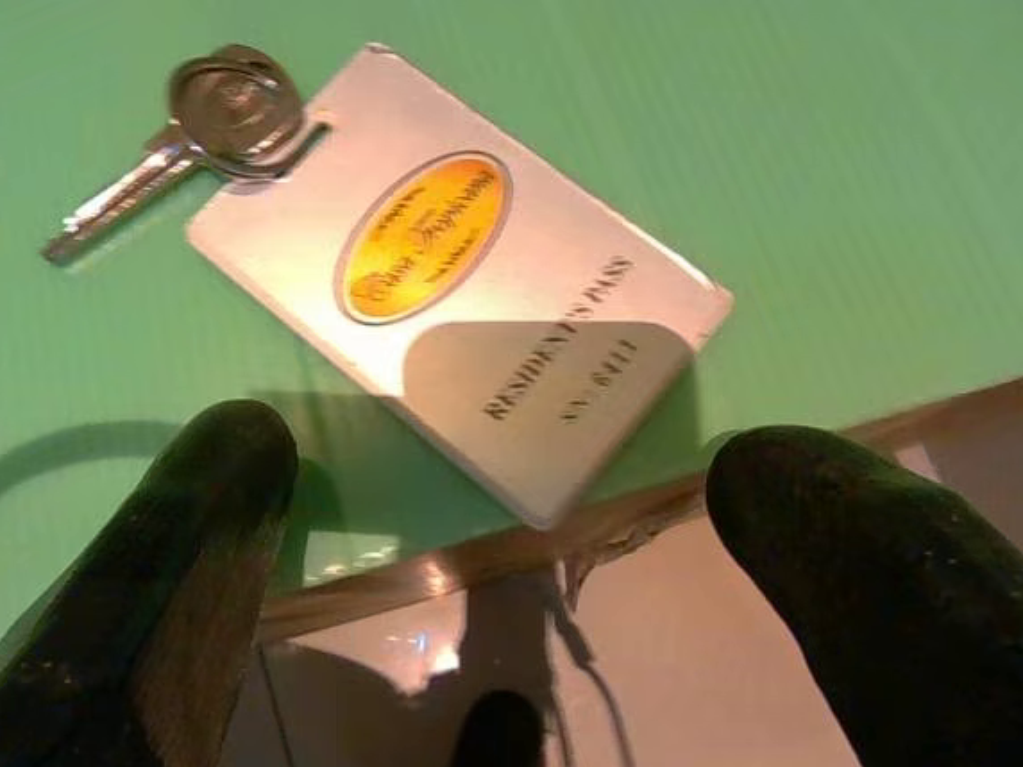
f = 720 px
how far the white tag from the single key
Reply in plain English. The white tag and the single key are 5.8 cm apart.
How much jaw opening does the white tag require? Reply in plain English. The white tag has a width of 5.4 cm.
